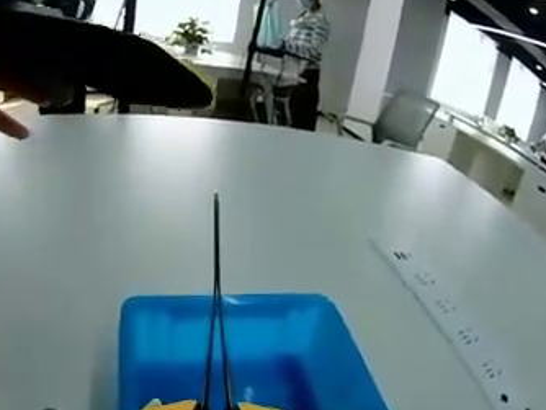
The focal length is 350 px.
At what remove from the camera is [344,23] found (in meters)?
4.04

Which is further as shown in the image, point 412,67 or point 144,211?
point 412,67

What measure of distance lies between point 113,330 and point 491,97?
602.1 centimetres

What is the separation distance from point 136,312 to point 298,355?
0.353 feet

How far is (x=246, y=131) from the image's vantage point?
2.258 feet

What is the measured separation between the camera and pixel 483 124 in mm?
4340

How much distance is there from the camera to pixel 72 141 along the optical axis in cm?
48.1

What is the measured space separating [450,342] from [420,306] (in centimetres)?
5.0

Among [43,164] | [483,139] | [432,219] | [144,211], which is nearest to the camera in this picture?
[144,211]

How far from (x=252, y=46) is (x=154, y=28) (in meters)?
2.54

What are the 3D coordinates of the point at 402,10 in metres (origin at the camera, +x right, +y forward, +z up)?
(1.568, 3.350, 2.266)

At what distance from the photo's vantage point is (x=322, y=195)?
47.7 centimetres

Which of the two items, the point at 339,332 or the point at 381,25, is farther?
the point at 381,25

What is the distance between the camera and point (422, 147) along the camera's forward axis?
9.470 feet

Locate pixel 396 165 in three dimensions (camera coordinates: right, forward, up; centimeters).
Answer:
(27.7, 73.7, 9.2)

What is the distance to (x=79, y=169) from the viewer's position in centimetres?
39.5

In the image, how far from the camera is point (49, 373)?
0.15 m
